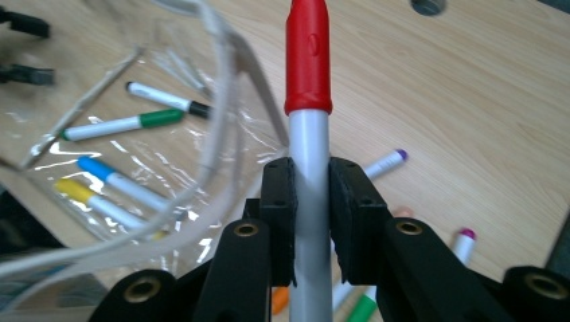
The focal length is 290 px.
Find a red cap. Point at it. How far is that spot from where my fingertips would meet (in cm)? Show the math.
Where the fingertips would meet: pixel (307, 177), depth ≈ 11.2 cm
Red cap: pixel (308, 61), depth ≈ 11.0 cm
Ahead = object depth - fingertip depth = 11.0 - 11.2 = -0.2 cm
Right of the fingertips ≈ 0.0 cm
Down from the fingertips ≈ -4.4 cm
Straight-line distance = √(ahead² + right² + down²) = √((-0.2)² + 0.0² + (-4.4)²) = 4.4 cm
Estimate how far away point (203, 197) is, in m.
0.313
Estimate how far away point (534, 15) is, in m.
0.388
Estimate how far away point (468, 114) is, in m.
0.341
